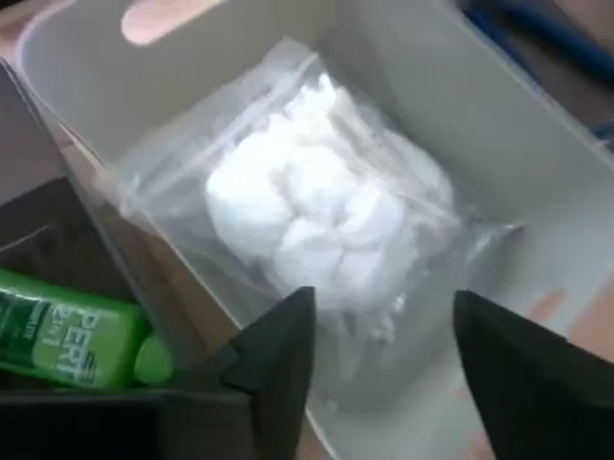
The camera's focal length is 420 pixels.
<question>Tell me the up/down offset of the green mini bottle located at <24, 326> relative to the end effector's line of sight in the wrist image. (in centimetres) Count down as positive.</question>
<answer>3.1</answer>
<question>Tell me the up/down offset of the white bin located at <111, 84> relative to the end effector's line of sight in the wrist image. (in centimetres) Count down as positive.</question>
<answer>-5.6</answer>
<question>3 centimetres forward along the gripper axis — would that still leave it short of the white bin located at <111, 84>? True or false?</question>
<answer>true</answer>
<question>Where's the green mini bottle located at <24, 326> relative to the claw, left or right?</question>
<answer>left</answer>
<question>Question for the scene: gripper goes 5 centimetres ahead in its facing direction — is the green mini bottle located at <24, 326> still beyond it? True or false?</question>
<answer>false</answer>
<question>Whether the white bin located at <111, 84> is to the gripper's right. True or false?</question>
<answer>false</answer>
